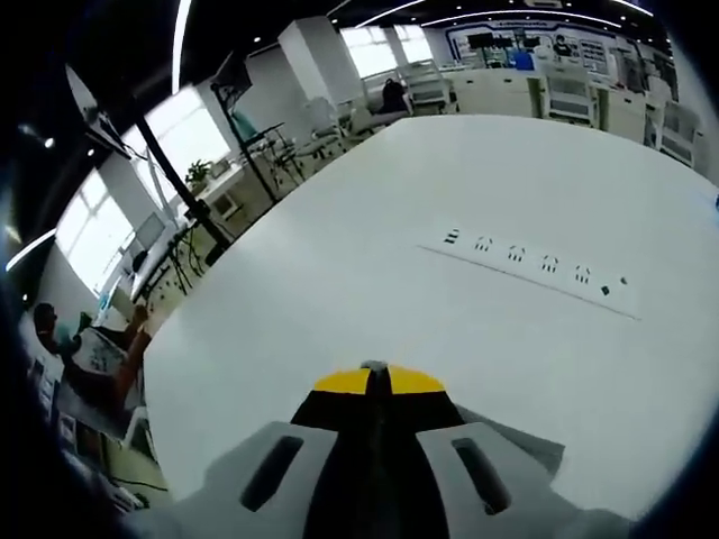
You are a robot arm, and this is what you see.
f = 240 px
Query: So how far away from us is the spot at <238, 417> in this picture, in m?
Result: 0.205
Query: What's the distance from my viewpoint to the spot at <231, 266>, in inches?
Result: 18.0
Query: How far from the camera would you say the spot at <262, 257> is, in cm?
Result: 42.8
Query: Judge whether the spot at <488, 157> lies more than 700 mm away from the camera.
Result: No.
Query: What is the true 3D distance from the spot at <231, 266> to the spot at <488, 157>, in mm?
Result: 583
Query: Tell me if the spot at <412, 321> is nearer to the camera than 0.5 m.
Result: Yes.
